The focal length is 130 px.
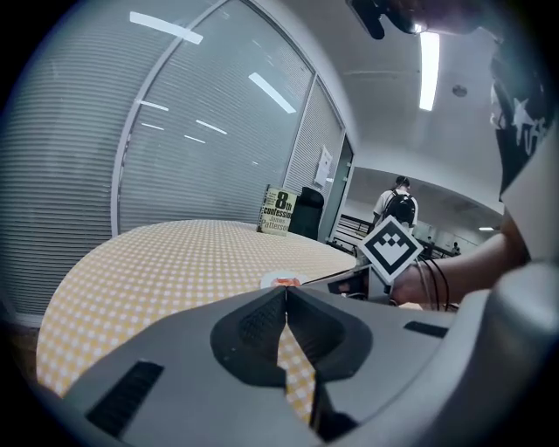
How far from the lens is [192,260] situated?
11.09 inches

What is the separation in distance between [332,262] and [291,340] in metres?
0.411

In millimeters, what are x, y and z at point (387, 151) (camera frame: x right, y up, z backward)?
(2279, 1543, -2160)

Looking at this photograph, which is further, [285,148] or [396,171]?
[396,171]

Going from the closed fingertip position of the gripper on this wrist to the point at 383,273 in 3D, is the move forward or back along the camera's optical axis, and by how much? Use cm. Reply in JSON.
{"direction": "forward", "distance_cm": 2.0}

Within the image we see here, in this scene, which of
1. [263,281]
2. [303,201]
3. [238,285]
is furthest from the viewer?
[303,201]

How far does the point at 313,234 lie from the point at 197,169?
1158 millimetres

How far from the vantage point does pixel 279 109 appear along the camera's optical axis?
809 millimetres

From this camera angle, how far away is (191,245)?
0.344 meters

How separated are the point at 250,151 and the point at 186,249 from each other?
0.711 meters

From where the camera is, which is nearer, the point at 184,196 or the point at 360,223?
the point at 184,196

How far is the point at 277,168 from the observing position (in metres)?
1.003

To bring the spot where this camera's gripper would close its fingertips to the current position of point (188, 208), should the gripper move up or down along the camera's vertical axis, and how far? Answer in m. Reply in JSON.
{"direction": "up", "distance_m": 0.134}

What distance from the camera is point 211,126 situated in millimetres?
553

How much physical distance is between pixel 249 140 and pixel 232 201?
0.402 m

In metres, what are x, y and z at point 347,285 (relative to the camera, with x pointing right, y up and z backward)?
(0.095, -0.089, -0.166)

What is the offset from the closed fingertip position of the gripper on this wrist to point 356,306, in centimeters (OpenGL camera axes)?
(3.7, 0.5, 4.6)

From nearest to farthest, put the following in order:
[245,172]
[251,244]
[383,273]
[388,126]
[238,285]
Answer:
[383,273], [238,285], [251,244], [245,172], [388,126]

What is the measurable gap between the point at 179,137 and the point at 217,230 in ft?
1.609

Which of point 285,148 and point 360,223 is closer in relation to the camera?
point 285,148

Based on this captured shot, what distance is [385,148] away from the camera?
2.178m

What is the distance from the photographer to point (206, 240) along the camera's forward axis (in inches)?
16.06

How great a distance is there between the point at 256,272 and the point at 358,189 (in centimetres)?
368.5

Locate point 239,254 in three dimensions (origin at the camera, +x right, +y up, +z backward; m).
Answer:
(-0.126, -0.096, -0.390)

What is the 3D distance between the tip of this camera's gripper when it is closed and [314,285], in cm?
9.7

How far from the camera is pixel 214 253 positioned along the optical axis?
0.347m

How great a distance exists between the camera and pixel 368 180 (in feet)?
9.324
